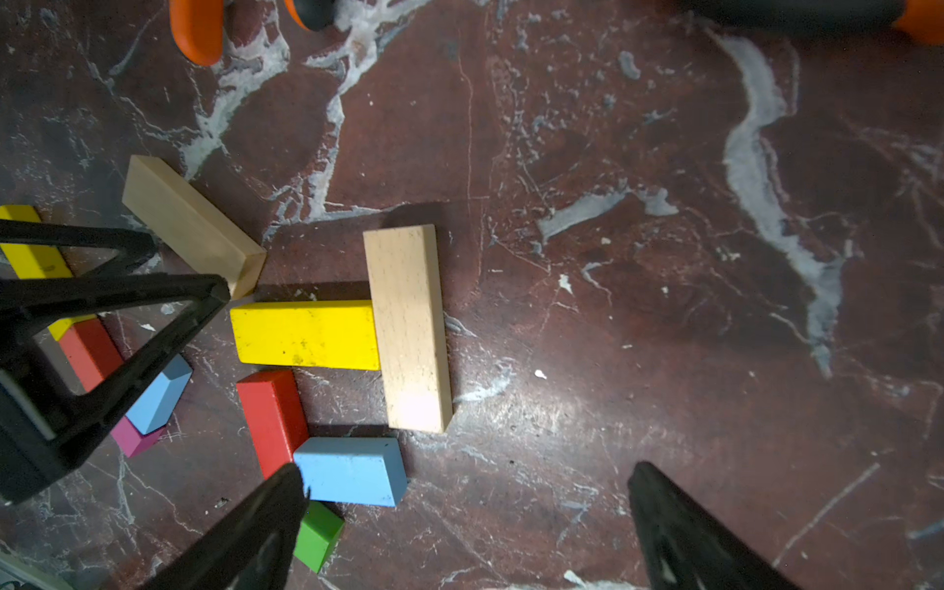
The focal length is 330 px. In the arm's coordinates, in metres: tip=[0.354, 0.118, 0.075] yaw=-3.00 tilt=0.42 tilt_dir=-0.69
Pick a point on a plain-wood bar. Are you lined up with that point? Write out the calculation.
Plain-wood bar: pixel (408, 327)
Spot straight below the gripper: (505, 382)
Offset right in the picture ≈ -0.042 m
Offset up in the picture ≈ 0.025 m
Picture right, in the arm's axes = (cos(yaw), sin(yaw)) = (cos(-3.00), sin(-3.00)) = (-0.990, -0.141)
Picture up, in the arm's axes = (-sin(yaw), cos(yaw)) = (0.141, -0.990)
Move = offset right × picture right + offset up × picture up = -0.042 × (-0.990, -0.141) + 0.025 × (0.141, -0.990) = (0.045, -0.019) m
Target = tip + move = (0.354, 0.118) + (0.045, -0.019) = (0.399, 0.099) m
Distance to move = √(0.045² + (-0.019)²) = 0.049 m
Lined up (within 0.02 m)? 0.049 ≥ 0.02, so no
